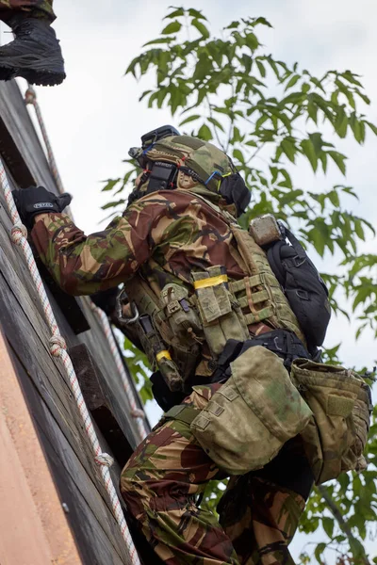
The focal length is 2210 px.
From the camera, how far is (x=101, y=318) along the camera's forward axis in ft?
47.9

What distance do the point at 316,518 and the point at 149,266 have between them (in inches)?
226

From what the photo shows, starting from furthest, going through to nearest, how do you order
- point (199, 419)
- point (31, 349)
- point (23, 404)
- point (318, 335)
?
point (318, 335) > point (199, 419) > point (31, 349) > point (23, 404)

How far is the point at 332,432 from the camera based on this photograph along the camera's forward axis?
28.1 ft

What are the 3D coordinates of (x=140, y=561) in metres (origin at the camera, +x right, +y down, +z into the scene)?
(-0.17, 1.00, 7.93)

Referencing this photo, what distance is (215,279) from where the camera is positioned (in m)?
8.99

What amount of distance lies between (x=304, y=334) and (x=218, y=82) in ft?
16.9

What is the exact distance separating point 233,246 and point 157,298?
0.49m

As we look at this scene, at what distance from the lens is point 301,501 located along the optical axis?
9437mm

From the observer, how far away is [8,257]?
24.6ft

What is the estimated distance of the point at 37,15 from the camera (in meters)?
10.6

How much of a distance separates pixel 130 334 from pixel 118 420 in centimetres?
86

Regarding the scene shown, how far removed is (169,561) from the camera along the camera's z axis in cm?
779

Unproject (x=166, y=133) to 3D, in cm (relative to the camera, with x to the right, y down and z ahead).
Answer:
(-11, -72, 1059)

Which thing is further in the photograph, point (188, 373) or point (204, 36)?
point (204, 36)

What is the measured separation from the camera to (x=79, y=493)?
6230mm

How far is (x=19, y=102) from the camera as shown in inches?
606

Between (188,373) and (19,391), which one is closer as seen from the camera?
(19,391)

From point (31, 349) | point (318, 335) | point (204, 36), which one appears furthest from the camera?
point (204, 36)

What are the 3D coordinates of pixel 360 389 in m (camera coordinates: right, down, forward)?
(0.68, 0.43, 8.79)

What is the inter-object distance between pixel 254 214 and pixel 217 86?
106cm

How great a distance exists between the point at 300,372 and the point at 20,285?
1.42 m
